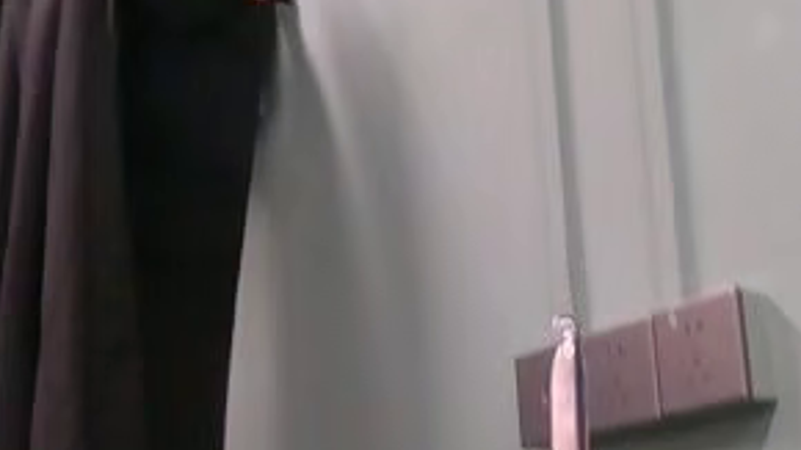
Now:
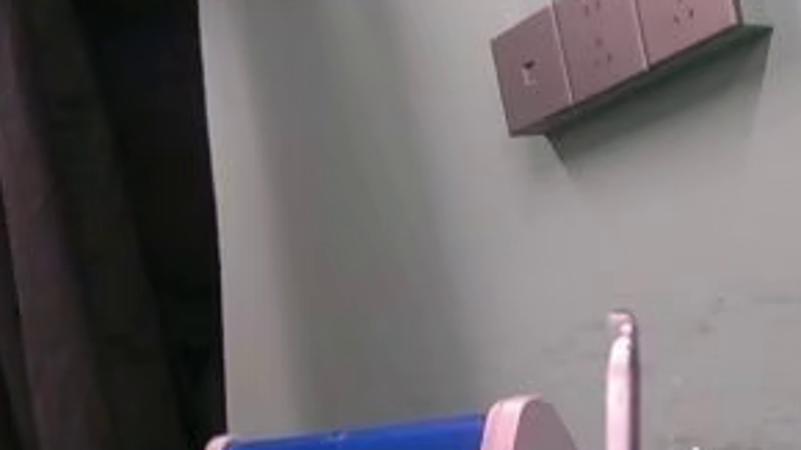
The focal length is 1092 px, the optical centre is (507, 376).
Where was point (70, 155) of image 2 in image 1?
[103, 402]
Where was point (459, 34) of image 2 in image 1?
[486, 345]
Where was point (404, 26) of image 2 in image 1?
[433, 322]
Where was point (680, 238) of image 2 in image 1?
out of view
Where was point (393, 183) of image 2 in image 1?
out of view
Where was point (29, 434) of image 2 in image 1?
out of view
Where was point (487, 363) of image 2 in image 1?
out of view
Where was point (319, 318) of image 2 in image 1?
out of view
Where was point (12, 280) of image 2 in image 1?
out of view
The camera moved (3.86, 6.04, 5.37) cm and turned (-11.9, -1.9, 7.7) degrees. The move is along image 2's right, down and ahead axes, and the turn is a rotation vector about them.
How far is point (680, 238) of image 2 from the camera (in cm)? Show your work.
In image 1: out of view, so can't triangulate
Depth ≈ 85.2 cm
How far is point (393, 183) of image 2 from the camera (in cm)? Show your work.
In image 1: out of view, so can't triangulate
Depth ≈ 115.7 cm
